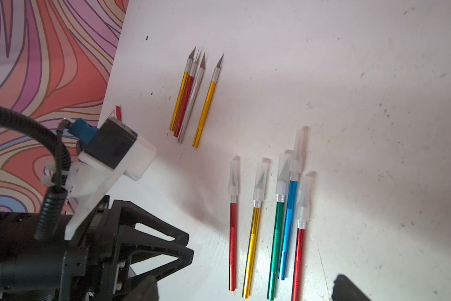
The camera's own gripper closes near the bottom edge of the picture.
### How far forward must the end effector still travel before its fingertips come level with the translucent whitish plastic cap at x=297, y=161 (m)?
About 0.132 meters.

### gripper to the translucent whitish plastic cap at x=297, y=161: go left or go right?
Right, judging by the image.

